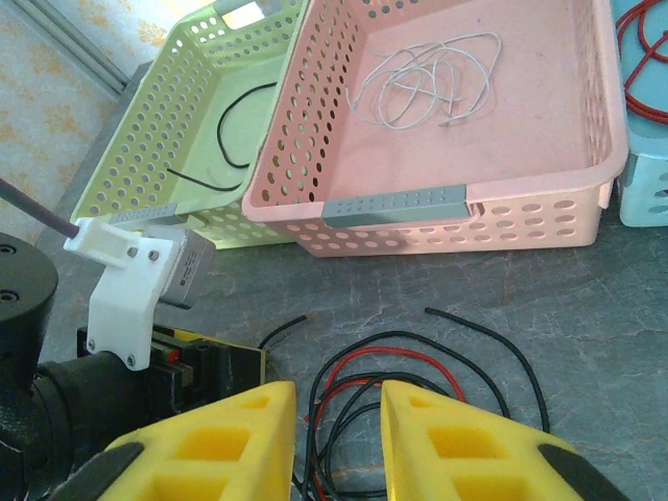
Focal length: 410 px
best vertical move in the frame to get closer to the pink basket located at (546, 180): up
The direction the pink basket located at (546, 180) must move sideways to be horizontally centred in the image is left.
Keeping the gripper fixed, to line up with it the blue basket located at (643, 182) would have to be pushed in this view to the left.
